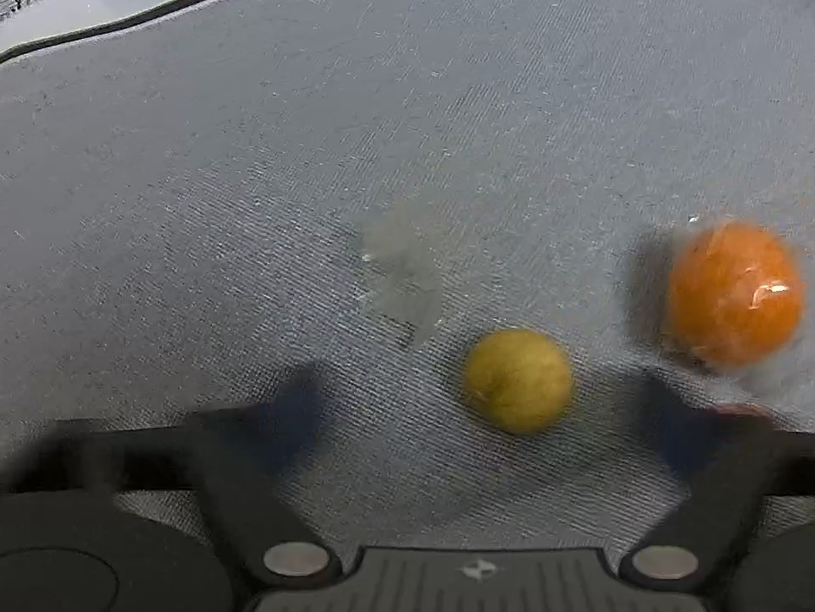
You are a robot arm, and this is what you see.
Rotating the image by a full turn, which half holds the orange fruit seen at [737, 294], right or left?
Options: right | left
right
Would a robot that believes the orange fruit seen at [737, 294] is further left than the small yellow-green fruit seen at [518, 379] in this view be mistaken?
Options: yes | no
yes
